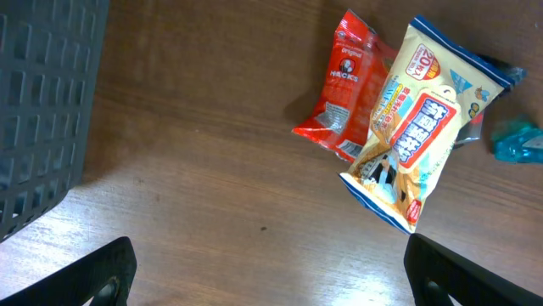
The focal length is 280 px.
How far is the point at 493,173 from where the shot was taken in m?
0.392

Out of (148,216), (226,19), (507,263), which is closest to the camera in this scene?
(226,19)

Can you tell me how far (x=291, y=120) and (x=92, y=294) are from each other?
317mm

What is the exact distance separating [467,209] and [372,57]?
0.266 meters

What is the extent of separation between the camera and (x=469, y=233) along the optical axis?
40.4 cm

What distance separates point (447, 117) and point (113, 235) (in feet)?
1.487

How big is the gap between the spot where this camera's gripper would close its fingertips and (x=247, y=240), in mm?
313

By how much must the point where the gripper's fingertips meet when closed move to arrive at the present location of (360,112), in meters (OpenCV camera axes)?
(0.106, -0.083, 0.234)

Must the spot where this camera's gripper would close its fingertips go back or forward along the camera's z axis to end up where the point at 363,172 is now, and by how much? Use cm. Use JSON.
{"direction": "forward", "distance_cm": 21.2}

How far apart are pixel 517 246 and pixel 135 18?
628 millimetres

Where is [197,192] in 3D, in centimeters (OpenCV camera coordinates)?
(-10.4, 5.3, 37.9)

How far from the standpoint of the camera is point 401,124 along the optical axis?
0.316 m

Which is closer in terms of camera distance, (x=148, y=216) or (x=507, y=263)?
(x=148, y=216)

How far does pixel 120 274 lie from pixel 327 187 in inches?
12.78

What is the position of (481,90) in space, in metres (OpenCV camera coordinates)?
(0.239, -0.072, 0.312)

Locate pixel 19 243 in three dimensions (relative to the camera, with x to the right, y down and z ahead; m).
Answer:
(-0.351, 0.125, 0.379)

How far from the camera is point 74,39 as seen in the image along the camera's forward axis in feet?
0.899

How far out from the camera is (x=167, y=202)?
380 millimetres

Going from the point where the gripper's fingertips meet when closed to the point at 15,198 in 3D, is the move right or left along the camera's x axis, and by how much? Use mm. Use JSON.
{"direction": "left", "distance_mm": 232}

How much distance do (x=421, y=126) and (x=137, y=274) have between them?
425 mm

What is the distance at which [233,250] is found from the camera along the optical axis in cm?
39.4

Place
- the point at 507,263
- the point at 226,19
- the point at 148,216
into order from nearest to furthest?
the point at 226,19 < the point at 148,216 < the point at 507,263

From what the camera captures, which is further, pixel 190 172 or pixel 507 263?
pixel 507 263

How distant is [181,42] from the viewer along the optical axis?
13.83 inches

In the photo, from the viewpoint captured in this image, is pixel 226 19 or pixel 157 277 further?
pixel 157 277

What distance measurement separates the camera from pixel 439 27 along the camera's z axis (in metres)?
0.361

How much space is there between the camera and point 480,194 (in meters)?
0.396
